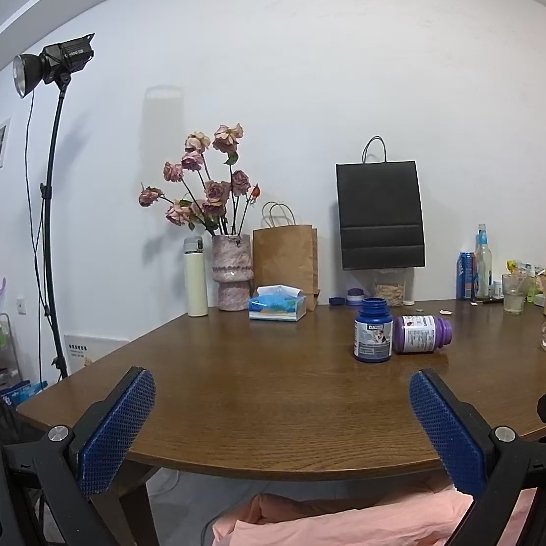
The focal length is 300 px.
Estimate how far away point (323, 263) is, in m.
1.006
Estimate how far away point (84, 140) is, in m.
1.050
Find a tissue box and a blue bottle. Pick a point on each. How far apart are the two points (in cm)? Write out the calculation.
Tissue box: at (273, 302), depth ≈ 78.5 cm
Blue bottle: at (374, 320), depth ≈ 45.7 cm
Gap across the image ≈ 16.7 cm
Depth gap = 78.5 - 45.7 = 32.8 cm
Distance = √(gap across the image² + depth gap²) = √(16.7² + 32.8²) = 36.8 cm
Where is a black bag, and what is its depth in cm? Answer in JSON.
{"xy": [379, 205], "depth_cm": 84.2}
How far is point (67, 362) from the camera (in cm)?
118.1
